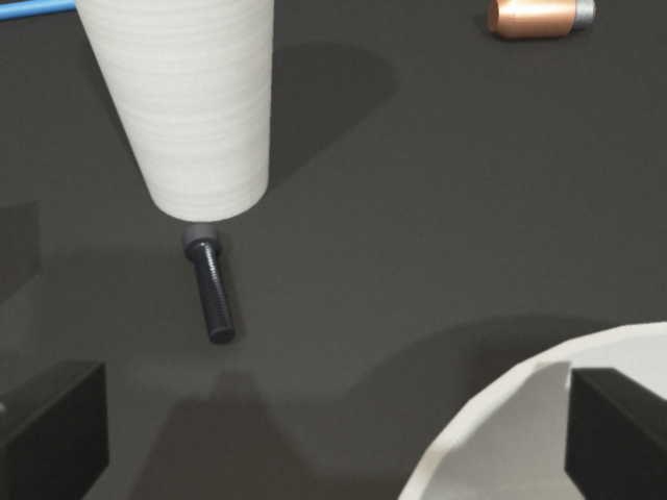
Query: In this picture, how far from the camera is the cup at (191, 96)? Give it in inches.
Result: 7in
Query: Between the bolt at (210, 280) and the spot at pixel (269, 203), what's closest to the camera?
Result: the bolt at (210, 280)
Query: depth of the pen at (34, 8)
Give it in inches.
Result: 13in
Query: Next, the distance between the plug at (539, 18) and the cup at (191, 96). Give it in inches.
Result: 8in
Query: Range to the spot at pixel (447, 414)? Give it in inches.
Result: 7in
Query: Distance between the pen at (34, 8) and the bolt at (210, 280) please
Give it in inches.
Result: 9in
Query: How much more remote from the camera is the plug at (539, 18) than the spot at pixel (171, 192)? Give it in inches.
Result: 4in
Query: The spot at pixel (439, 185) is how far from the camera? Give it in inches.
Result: 9in
